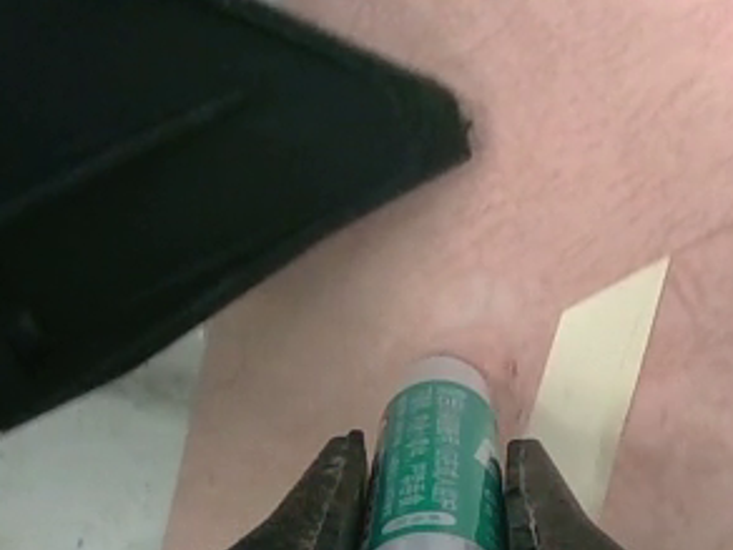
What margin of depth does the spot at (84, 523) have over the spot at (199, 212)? 0.060 m
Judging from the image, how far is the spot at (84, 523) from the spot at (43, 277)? 0.085 m
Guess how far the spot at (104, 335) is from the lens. 0.131 m
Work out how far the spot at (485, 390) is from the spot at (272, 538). 0.069 m
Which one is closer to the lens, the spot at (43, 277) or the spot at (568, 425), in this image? The spot at (43, 277)
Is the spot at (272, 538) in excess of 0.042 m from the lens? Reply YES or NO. YES
